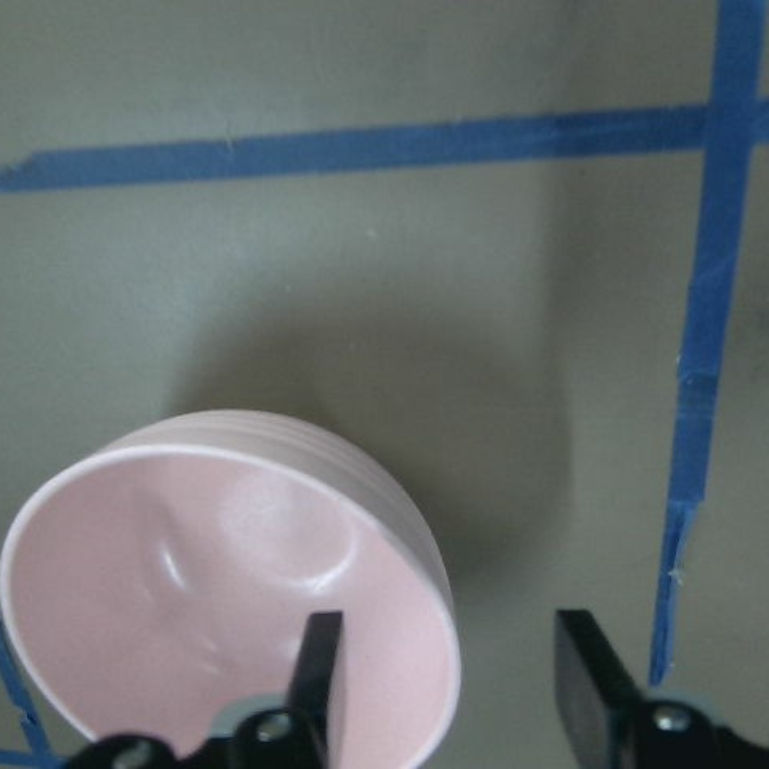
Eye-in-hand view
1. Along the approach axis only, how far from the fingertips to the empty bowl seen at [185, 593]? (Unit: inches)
Looks like 3.2 inches.
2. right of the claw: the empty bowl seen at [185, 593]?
No.
